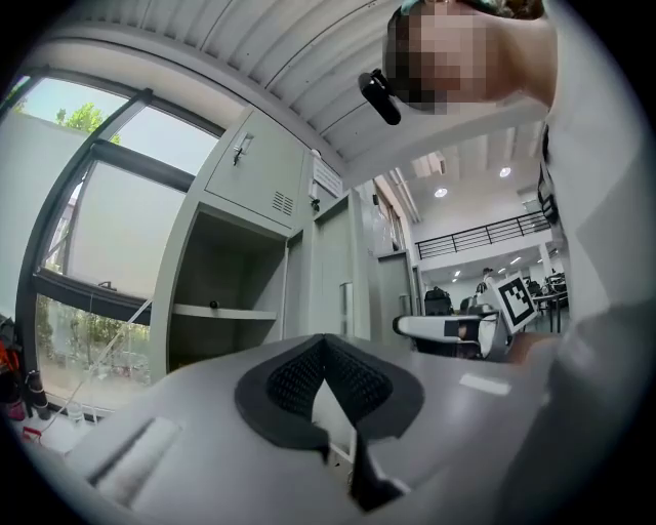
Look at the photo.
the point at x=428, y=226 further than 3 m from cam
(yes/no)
Yes
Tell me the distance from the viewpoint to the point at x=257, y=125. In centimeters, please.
40.6 cm
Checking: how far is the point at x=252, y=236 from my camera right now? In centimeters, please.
41.6 cm
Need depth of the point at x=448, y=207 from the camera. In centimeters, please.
520.8 cm
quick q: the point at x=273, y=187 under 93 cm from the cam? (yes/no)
Yes
